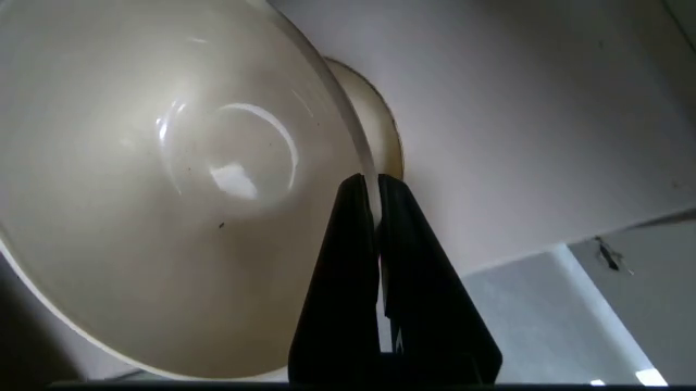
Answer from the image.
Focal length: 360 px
What's the range from the camera to the bowl at pixel (185, 174)? Report lengths in cm.
about 18.1 cm
Estimate depth: the surface at (430, 50). Report lengths in cm.
about 20.1 cm
For my depth test, please say which of the surface at (62, 342) and the surface at (369, 24) is the farther object.
the surface at (62, 342)
In this picture, how far from the camera is the surface at (529, 93)? Report lengths in cm.
about 18.0 cm
